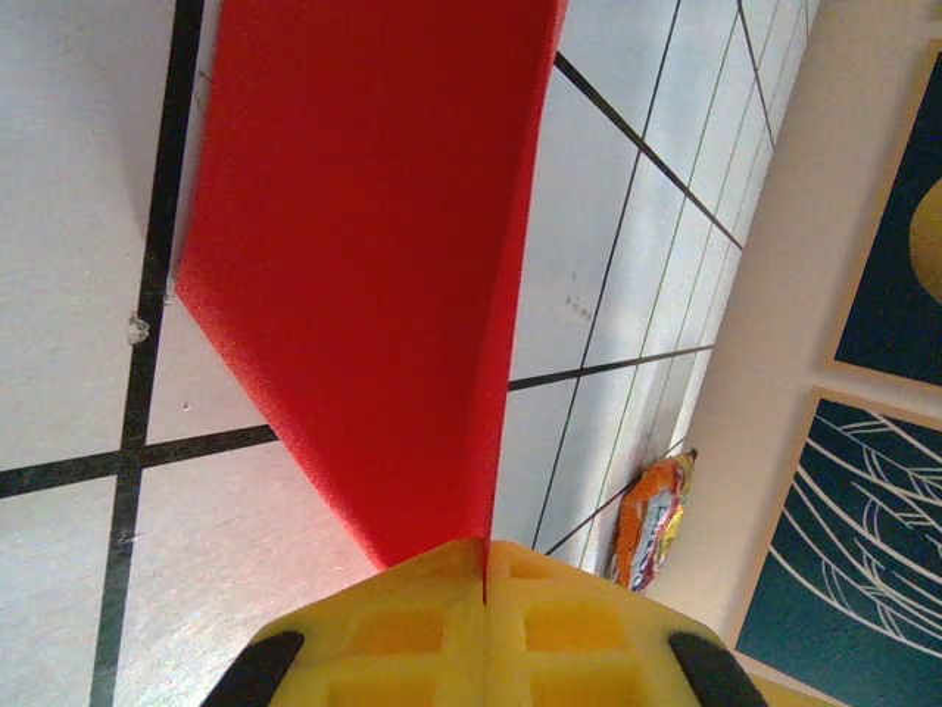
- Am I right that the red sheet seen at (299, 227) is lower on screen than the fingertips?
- No.
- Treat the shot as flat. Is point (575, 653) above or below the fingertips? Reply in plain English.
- In the shot, point (575, 653) is below the fingertips.
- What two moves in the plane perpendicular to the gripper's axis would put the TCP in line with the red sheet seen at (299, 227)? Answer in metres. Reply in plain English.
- Move 0.030 m left and 0.048 m up to align with the red sheet.
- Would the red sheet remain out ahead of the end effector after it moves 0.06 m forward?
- no
